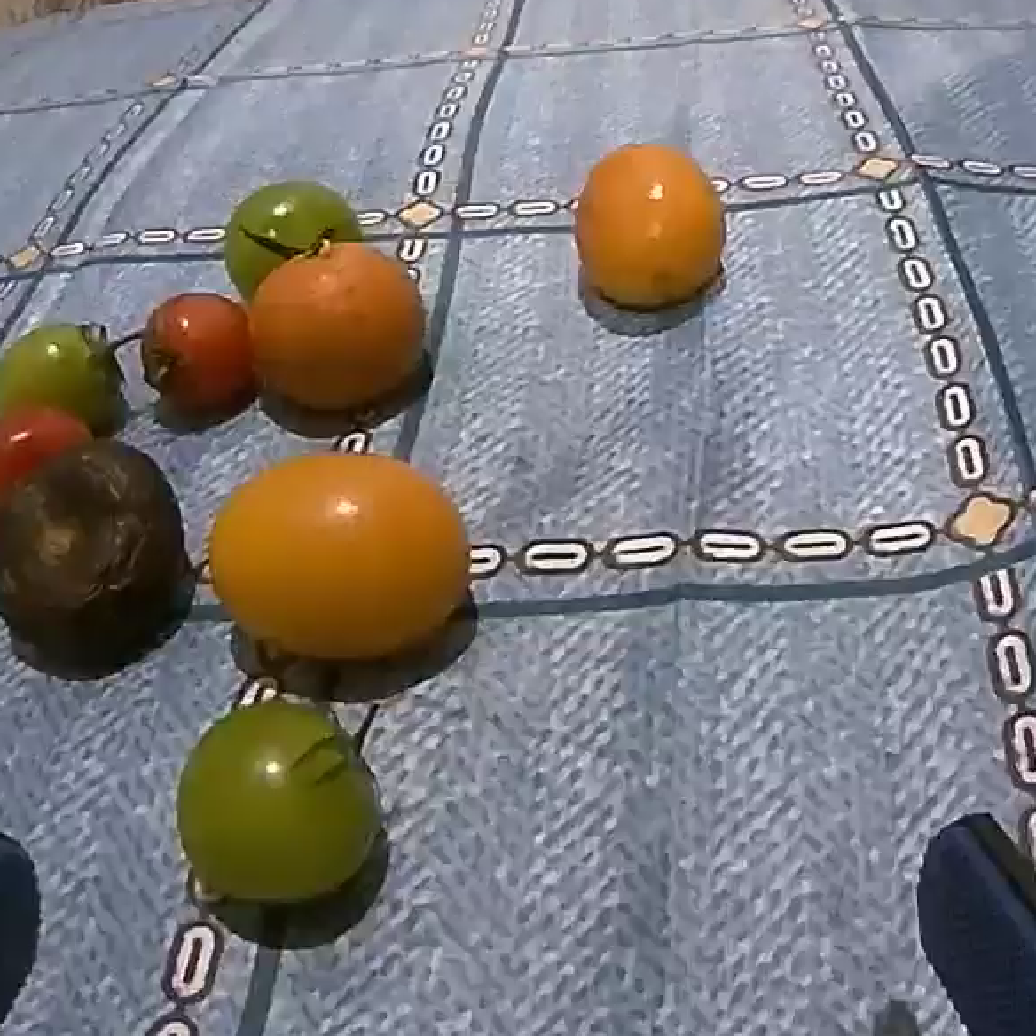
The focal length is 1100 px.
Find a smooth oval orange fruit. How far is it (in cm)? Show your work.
Pixel: (648, 210)
Edges: (575, 227), (722, 227)
Size in the image = 722 - 575 = 147 px
Physical size ~ 3.3 cm
Distance = focal length * physical size / size in the image = 1100 * 3.3 / 147 = 24.7 cm
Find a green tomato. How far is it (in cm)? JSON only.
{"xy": [274, 786], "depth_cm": 14.3}
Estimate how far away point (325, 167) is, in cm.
31.9
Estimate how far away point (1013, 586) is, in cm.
17.1
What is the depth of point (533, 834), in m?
0.16
